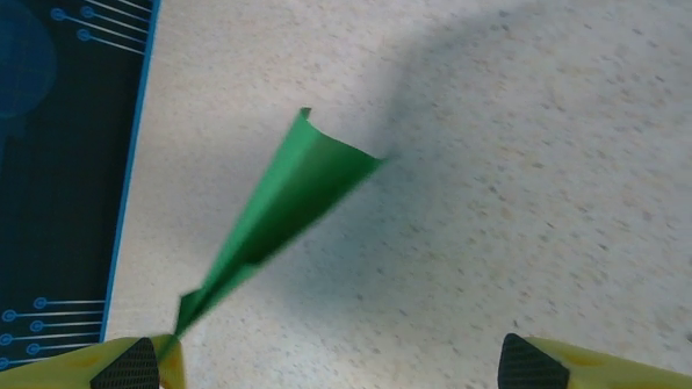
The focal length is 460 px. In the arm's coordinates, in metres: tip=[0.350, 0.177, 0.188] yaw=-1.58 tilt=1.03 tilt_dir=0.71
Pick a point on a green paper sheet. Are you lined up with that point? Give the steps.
Green paper sheet: at (316, 168)
Going straight down, the gripper lands at: (610, 324)
Error right in the picture ≈ -0.086 m
Error up in the picture ≈ 0.074 m
Picture right, in the arm's axes = (cos(yaw), sin(yaw)) = (cos(-1.58), sin(-1.58)) = (-0.009, -1.000)
Picture up, in the arm's axes = (-sin(yaw), cos(yaw)) = (1.000, -0.009)
Move = error right × picture right + error up × picture up = -0.086 × (-0.009, -1.000) + 0.074 × (1.000, -0.009) = (0.075, 0.085) m
Goal = tip + move = (0.350, 0.177) + (0.075, 0.085) = (0.425, 0.262) m
Length of the move = √(0.075² + 0.085²) = 0.113 m
Lined up (within 0.02 m)? 0.113 ≥ 0.02, so no
